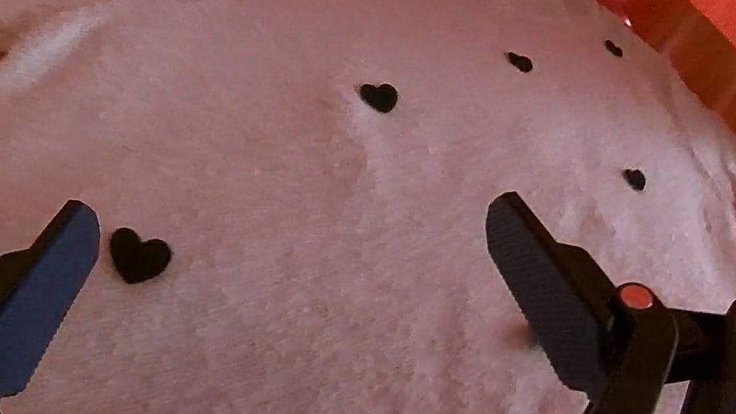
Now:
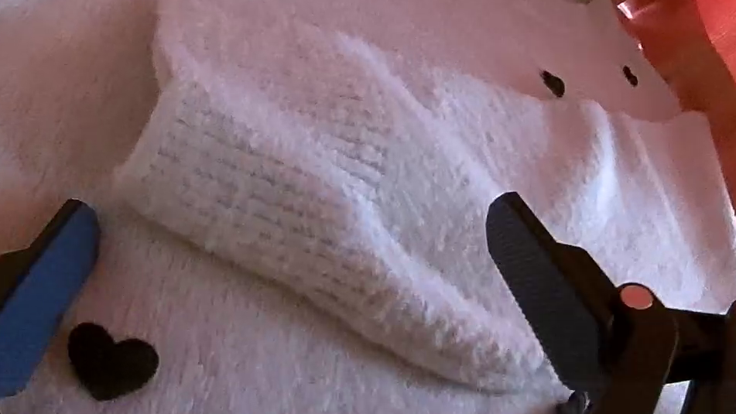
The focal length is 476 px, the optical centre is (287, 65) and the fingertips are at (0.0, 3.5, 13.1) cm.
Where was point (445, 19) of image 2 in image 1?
[420, 26]
